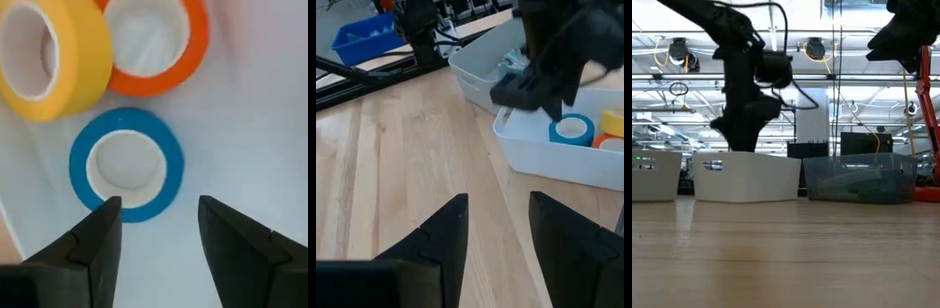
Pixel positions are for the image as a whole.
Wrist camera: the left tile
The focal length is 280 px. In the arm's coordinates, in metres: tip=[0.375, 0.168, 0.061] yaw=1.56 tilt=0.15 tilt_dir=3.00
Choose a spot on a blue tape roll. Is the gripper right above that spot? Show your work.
Blue tape roll: at (126, 164)
Going straight down, the gripper lands at: (148, 171)
Error right in the picture ~ -0.013 m
Error up in the picture ~ 0.004 m
Picture right, in the arm's axes = (cos(yaw), sin(yaw)) = (cos(1.56), sin(1.56)) = (0.011, 1.000)
Picture up, in the arm's axes = (-sin(yaw), cos(yaw)) = (-1.000, 0.011)
Move = error right * picture right + error up * picture up = -0.013 * (0.011, 1.000) + 0.004 * (-1.000, 0.011) = (-0.004, -0.013) m
Target = tip + move = (0.375, 0.168) + (-0.004, -0.013) = (0.371, 0.155) m
Length of the move = sqrt((-0.004)**2 + (-0.013)**2) = 0.014 m
Lined up (within 0.02 m)? 0.014 < 0.02, so yes
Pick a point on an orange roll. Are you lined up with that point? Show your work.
Orange roll: at (152, 42)
Going straight down, the gripper lands at: (148, 171)
Error right in the picture ~ -0.001 m
Error up in the picture ~ 0.068 m
Picture right, in the arm's axes = (cos(yaw), sin(yaw)) = (cos(1.56), sin(1.56)) = (0.011, 1.000)
Picture up, in the arm's axes = (-sin(yaw), cos(yaw)) = (-1.000, 0.011)
Move = error right * picture right + error up * picture up = -0.001 * (0.011, 1.000) + 0.068 * (-1.000, 0.011) = (-0.068, 0.000) m
Target = tip + move = (0.375, 0.168) + (-0.068, 0.000) = (0.307, 0.168) m
Length of the move = sqrt((-0.068)**2 + 0.000**2) = 0.068 m
Lined up (within 0.02 m)? 0.068 >= 0.02, so no
